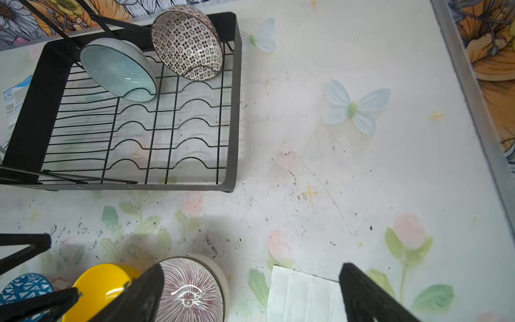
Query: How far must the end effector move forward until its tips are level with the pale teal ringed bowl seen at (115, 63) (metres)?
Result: About 0.31m
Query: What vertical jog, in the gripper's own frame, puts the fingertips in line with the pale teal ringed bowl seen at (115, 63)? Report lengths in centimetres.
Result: 10cm up
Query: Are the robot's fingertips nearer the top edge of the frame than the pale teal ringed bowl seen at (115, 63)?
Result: No
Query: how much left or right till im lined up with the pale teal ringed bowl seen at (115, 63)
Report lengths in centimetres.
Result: 24cm to the left
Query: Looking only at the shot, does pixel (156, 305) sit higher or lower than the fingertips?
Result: Lower
